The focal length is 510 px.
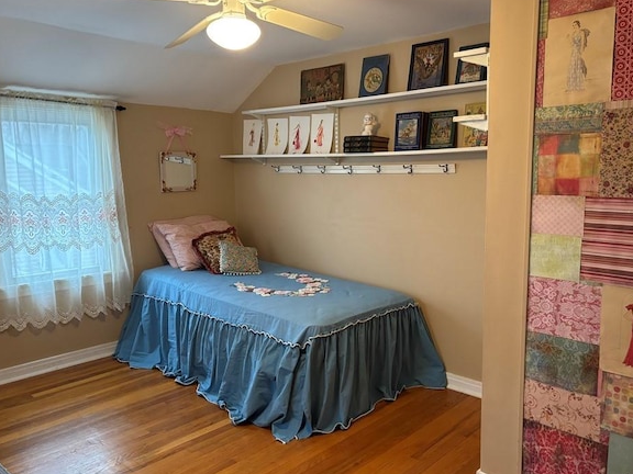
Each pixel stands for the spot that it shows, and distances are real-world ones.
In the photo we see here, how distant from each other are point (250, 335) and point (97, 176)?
178cm

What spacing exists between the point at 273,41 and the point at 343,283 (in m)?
1.78

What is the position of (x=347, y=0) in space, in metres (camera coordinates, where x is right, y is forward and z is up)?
(0.17, 2.72, 1.26)

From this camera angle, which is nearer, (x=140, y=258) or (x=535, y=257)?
(x=535, y=257)

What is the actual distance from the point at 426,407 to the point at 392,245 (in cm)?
113

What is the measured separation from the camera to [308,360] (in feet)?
9.09

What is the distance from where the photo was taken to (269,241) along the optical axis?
461 cm

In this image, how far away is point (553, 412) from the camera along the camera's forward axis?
204 centimetres

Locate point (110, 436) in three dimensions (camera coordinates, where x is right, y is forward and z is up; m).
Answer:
(-1.14, 2.86, -1.11)

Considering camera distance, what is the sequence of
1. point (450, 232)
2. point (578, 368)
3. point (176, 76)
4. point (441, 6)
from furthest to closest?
1. point (176, 76)
2. point (450, 232)
3. point (441, 6)
4. point (578, 368)

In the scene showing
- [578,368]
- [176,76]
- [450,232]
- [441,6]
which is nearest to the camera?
[578,368]

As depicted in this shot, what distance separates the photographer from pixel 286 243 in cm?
445

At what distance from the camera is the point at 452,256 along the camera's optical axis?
335cm

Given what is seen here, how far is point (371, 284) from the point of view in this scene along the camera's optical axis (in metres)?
3.81

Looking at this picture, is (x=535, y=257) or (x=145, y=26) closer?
(x=535, y=257)

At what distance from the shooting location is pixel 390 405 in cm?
316

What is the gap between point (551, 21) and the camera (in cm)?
190

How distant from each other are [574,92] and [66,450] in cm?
293

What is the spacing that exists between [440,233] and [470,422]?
3.90 ft

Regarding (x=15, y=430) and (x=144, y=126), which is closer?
(x=15, y=430)

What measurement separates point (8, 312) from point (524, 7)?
3.56m

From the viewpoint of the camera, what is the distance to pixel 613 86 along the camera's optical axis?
70.3 inches

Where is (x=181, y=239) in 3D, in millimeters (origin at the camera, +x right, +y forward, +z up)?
(-1077, 4108, -22)
